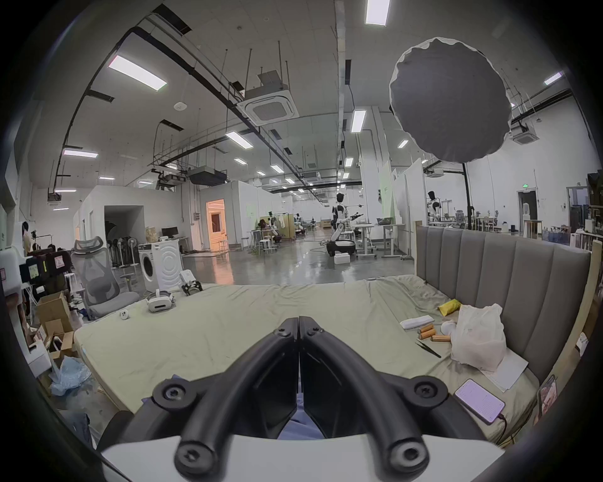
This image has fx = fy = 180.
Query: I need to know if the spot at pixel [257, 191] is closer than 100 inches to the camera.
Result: No
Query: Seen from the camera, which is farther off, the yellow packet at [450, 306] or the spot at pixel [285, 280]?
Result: spot at pixel [285, 280]
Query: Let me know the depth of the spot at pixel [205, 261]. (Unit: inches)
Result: 209.1
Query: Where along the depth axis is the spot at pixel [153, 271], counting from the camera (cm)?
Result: 216.3
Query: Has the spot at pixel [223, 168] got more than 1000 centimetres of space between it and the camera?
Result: No
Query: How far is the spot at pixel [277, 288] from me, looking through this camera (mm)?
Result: 1198
